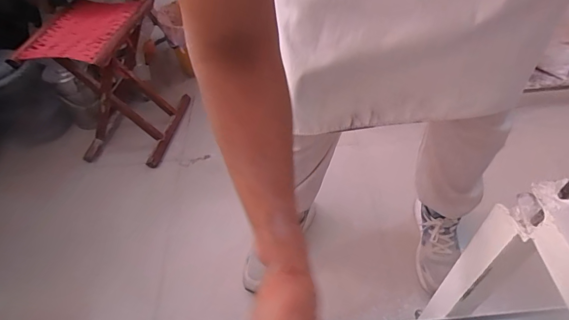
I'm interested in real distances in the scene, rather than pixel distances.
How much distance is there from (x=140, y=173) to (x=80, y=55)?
55.0 centimetres

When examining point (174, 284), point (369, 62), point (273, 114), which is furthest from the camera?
point (174, 284)

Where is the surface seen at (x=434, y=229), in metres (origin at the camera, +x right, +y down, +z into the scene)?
(0.383, 0.178, 0.913)

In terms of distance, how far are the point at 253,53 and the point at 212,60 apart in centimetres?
4.1

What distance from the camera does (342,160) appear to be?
1207 mm

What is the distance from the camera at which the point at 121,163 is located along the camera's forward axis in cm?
139.6

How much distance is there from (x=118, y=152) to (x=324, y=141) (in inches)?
38.05

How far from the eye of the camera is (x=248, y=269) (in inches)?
37.64

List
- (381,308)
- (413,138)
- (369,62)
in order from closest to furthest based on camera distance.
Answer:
(369,62)
(381,308)
(413,138)

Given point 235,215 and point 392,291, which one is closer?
point 392,291

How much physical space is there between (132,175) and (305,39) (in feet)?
3.61

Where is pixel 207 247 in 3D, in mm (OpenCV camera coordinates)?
(-238, 269, 1137)

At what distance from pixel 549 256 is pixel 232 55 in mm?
325

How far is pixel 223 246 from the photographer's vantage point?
1.16 m

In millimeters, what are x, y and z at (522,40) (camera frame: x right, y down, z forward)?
(333, -167, 493)

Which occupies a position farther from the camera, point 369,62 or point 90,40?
point 90,40

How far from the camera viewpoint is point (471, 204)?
33.97 inches

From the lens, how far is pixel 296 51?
1.745 ft

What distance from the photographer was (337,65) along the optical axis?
1.748 ft

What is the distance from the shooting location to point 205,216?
1177 mm

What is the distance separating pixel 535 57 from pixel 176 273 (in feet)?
3.29

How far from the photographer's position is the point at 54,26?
1.11m

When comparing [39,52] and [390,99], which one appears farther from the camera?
[39,52]
